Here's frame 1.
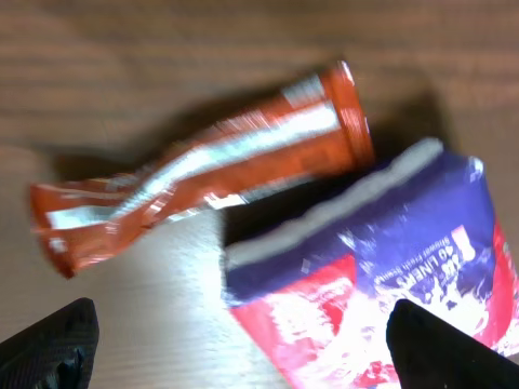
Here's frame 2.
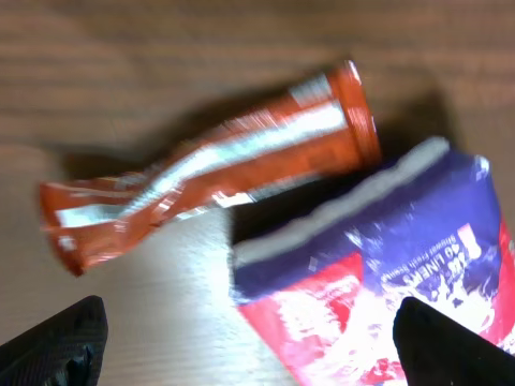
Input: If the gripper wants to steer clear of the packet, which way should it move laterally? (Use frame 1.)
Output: left
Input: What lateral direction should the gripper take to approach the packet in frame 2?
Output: right
